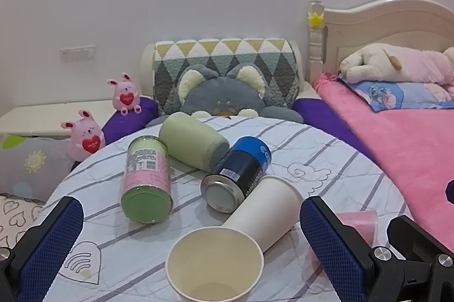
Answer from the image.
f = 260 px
**Question:** If the pink-and-green can seen at (147, 179) and the blue can seen at (238, 173) were accidentally swapped, on which side of the blue can seen at (238, 173) would the pink-and-green can seen at (147, 179) then be, left or right?
**Answer:** right

**Question:** Does a tool sliding straight from the pink-and-green can seen at (147, 179) to the blue can seen at (238, 173) move toward the image's left edge?
**Answer:** no

